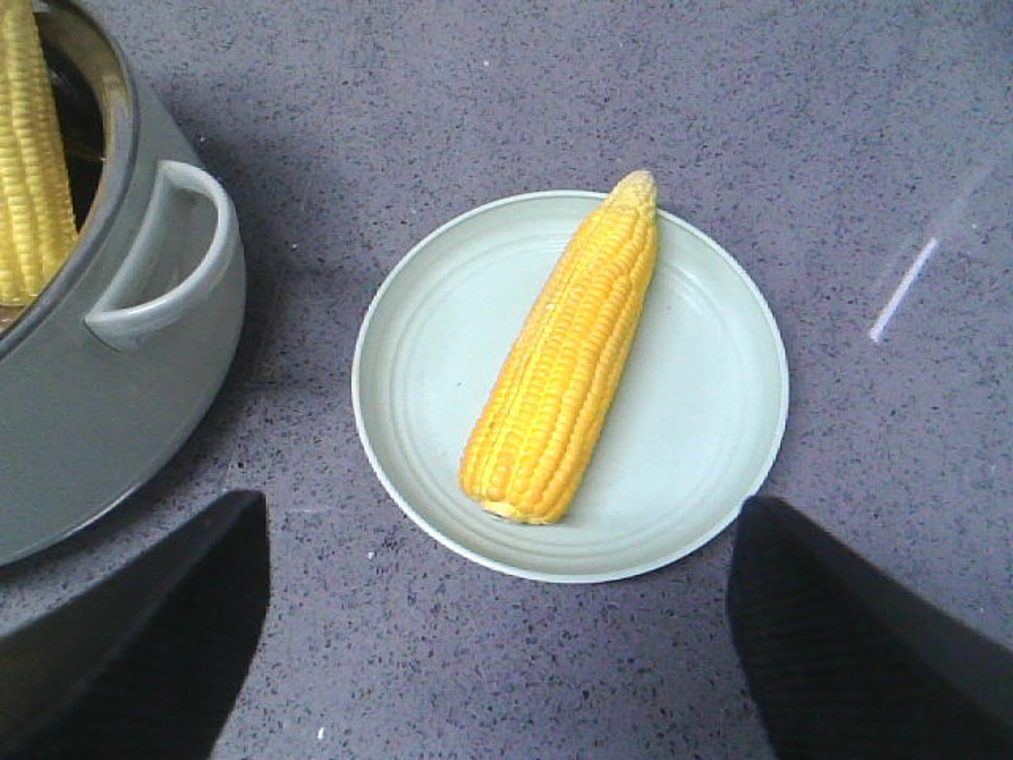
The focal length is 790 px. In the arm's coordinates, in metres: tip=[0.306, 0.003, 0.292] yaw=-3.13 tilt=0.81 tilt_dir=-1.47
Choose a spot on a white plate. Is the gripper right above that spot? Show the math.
White plate: at (694, 426)
Going straight down, the gripper lands at: (542, 659)
Error right in the image ≈ 0.071 m
Error up in the image ≈ 0.099 m
Image right, in the arm's axes = (cos(yaw), sin(yaw)) = (cos(-3.13), sin(-3.13)) = (-1.000, -0.012)
Image up, in the arm's axes = (-sin(yaw), cos(yaw)) = (0.012, -1.000)
Move = error right * image right + error up * image up = 0.071 * (-1.000, -0.012) + 0.099 * (0.012, -1.000) = (-0.070, -0.100) m
New position = tip + move = (0.306, 0.003) + (-0.070, -0.100) = (0.236, -0.097) m
Distance to move = sqrt((-0.070)^2 + (-0.100)^2) = 0.122 m
Lined up (within 0.02 m)? 0.122 >= 0.02, so no
